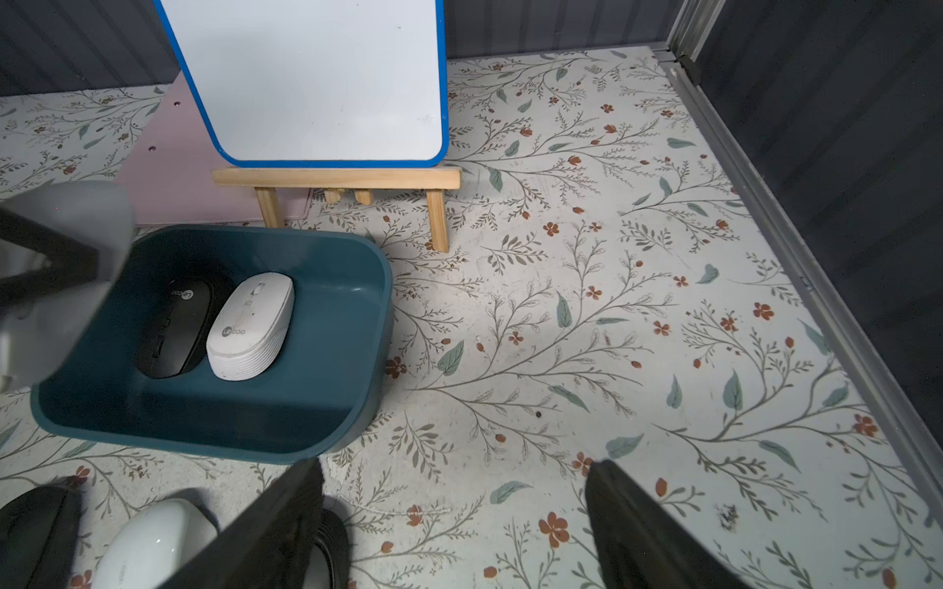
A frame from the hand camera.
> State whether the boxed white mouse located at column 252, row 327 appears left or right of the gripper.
I'd say left.
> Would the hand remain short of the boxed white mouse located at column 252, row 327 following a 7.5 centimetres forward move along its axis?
Yes.
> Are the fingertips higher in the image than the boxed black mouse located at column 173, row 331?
No.
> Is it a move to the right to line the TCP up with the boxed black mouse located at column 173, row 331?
No.
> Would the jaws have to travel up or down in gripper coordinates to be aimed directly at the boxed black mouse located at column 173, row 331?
For pointing at the boxed black mouse located at column 173, row 331, the required vertical shift in the end effector's frame is down.
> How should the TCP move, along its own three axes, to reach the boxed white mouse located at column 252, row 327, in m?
It's 0.175 metres to the left, 0.064 metres down and 0.173 metres forward.
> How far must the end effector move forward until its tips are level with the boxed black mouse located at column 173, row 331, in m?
Estimated 0.174 metres.
